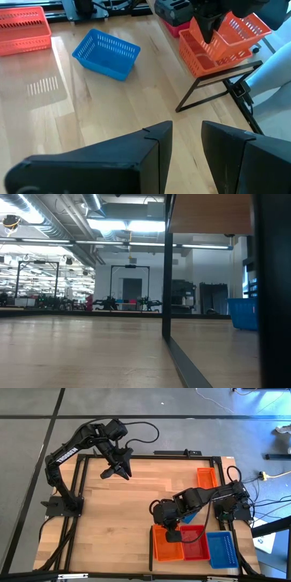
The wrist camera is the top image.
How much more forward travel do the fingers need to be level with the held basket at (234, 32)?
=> About 35.3 centimetres.
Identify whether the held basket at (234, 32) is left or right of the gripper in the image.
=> right
